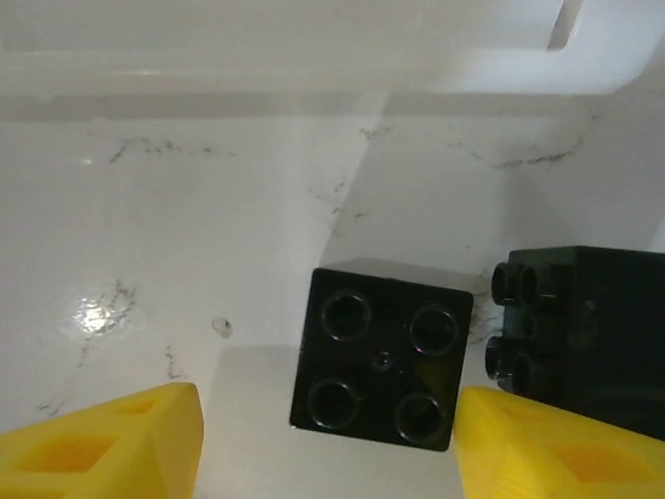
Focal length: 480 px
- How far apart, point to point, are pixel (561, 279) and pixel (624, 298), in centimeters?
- ~1.0 cm
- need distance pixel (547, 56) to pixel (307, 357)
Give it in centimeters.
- ~6.8 cm
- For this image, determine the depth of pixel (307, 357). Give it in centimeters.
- ~9.2 cm
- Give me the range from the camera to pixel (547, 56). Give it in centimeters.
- ~7.9 cm
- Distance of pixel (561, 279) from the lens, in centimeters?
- ~8.2 cm
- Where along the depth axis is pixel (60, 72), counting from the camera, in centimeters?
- ~7.9 cm
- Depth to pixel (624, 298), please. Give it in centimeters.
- ~7.9 cm
